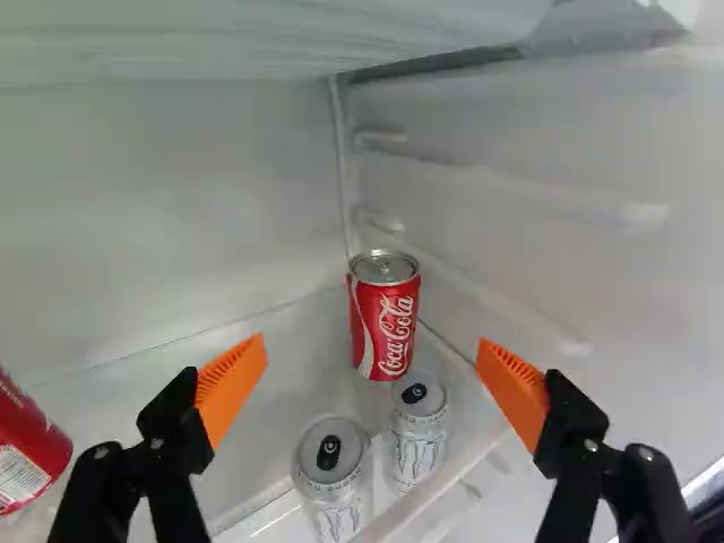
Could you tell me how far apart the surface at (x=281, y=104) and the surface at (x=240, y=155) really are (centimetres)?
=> Approx. 6.8 cm
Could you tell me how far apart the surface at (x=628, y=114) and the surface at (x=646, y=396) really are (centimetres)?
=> Approx. 14.7 cm
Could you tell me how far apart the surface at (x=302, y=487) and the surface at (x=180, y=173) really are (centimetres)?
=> Approx. 28.5 cm
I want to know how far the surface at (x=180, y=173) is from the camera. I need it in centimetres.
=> Approx. 24.5 cm
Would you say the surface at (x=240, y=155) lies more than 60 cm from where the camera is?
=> No
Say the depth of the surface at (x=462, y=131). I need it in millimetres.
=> Approx. 192 mm
